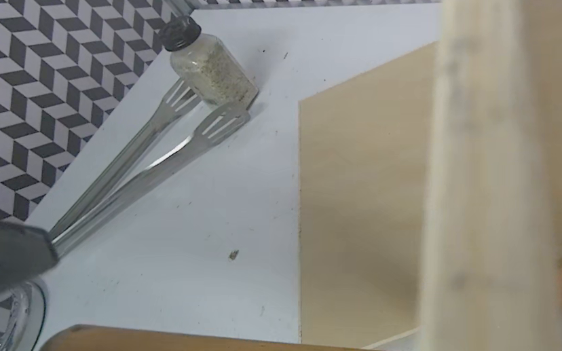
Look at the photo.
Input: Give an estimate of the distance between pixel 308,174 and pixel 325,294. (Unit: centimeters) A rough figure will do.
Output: 12 cm
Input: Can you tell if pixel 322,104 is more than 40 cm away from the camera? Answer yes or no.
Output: yes
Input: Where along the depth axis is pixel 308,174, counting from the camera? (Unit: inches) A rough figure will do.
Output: 19 in
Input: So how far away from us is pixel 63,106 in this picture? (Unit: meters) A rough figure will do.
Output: 0.81 m
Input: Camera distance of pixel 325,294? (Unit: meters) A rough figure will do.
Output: 0.40 m
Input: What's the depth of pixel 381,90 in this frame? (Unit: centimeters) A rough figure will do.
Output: 48 cm
